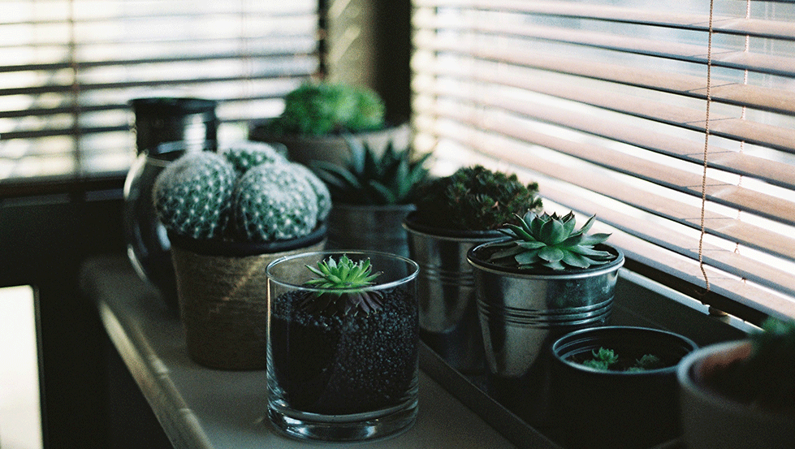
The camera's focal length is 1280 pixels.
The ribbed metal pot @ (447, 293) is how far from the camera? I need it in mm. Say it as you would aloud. Eight hundred sixty-six millimetres.
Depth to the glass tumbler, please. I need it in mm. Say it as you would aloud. Seven hundred seventy-five millimetres.
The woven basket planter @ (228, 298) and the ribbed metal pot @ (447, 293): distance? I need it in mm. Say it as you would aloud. One hundred fifty millimetres.
